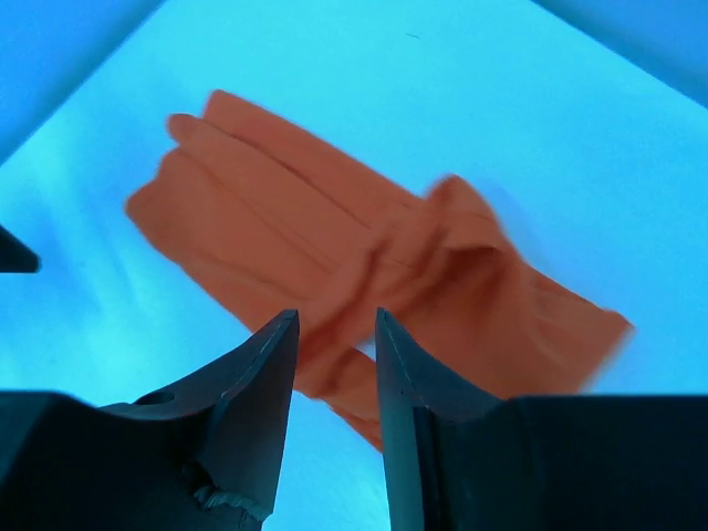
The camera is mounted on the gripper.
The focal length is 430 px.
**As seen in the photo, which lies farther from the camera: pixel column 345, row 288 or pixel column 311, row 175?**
Pixel column 311, row 175

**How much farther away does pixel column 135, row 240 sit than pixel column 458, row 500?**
Approx. 401 millimetres

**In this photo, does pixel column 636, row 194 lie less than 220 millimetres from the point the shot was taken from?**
No

